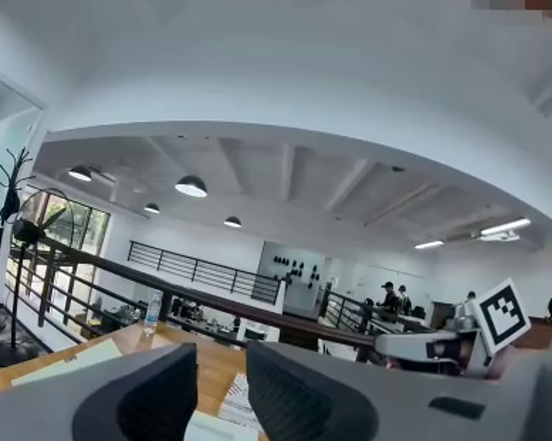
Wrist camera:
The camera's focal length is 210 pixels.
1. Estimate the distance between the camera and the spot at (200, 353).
Approx. 0.84 metres
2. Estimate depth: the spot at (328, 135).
Approx. 1.39 metres
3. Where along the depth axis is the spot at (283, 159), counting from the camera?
Approx. 4.72 metres
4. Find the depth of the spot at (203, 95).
Approx. 1.50 metres
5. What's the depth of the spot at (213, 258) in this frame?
Approx. 6.70 metres
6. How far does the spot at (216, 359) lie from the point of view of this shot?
Approx. 0.84 metres
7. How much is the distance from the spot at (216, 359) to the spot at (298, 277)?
Approx. 6.33 metres
